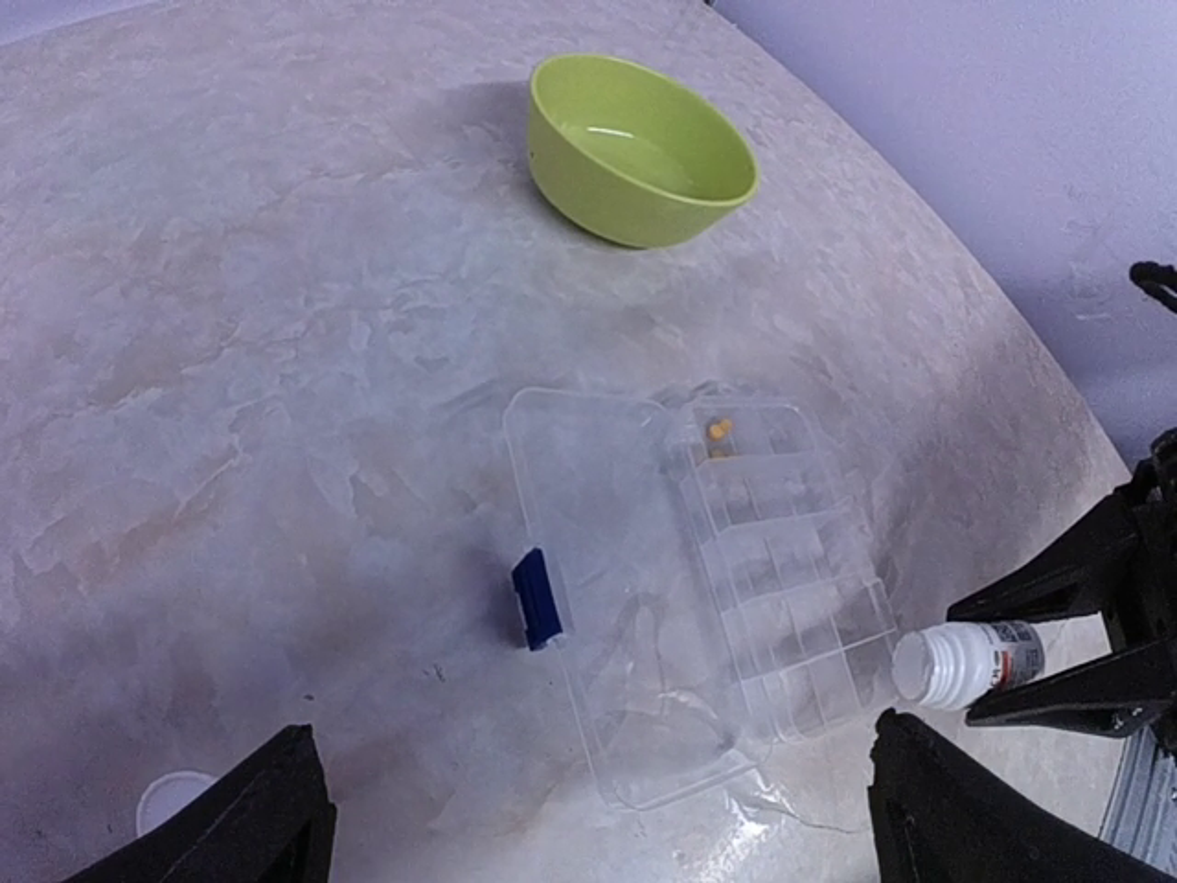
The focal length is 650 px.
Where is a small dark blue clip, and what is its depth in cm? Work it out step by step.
Location: (534, 587)
Edges: (524, 557), (546, 641)
Size in the image = sqrt((546 - 524)^2 + (641 - 557)^2) = 87 px
Actual size: about 2.4 cm
Distance = focal length * actual size / size in the image = 650 * 2.4 / 87 = 17.9 cm
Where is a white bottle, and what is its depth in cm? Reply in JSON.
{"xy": [946, 666], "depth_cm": 18.4}
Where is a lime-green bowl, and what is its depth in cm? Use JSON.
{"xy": [635, 157], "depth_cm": 31.3}
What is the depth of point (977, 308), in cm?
43.6
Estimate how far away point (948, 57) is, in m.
0.485
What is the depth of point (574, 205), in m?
0.262
